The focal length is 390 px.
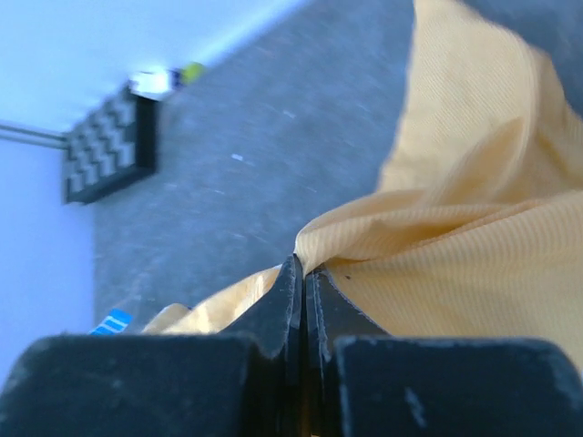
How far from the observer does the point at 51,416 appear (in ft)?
0.101

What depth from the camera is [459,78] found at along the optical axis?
29.5 centimetres

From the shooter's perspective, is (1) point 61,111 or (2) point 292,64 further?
(1) point 61,111

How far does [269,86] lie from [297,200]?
0.154 m

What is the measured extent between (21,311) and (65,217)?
0.202m

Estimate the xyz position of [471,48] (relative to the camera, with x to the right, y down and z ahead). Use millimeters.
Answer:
(136, -129, 290)

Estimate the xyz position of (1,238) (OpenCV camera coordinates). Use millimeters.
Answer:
(-550, 39, 768)

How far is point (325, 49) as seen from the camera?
0.425 metres

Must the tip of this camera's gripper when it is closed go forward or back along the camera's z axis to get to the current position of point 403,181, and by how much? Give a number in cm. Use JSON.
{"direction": "forward", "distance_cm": 18.0}

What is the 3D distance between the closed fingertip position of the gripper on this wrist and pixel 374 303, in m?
0.043

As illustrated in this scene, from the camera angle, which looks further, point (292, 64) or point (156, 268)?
point (156, 268)

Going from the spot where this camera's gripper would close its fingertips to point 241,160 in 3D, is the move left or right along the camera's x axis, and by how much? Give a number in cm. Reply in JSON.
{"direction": "left", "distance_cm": 6.8}

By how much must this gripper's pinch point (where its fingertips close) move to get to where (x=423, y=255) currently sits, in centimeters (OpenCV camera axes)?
(5.9, 0.1, 3.9)

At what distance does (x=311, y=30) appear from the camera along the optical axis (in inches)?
17.36

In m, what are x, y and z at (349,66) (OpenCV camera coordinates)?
(0.060, -0.157, 0.402)

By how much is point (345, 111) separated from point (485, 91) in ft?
0.500

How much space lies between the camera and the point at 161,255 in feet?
2.069

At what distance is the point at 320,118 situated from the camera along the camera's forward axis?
0.424 metres

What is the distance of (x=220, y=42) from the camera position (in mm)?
553

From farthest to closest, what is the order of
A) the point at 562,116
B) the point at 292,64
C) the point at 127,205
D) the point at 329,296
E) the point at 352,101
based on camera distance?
the point at 127,205
the point at 292,64
the point at 352,101
the point at 562,116
the point at 329,296

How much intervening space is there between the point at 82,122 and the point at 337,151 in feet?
2.018

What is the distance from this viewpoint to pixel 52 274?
820 millimetres

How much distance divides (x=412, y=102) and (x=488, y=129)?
0.086m

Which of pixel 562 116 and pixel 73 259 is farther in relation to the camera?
pixel 73 259

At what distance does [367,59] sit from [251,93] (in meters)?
0.172

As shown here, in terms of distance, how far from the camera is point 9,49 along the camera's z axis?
562 millimetres

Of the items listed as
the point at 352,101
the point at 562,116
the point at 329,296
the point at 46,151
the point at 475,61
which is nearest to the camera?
the point at 329,296
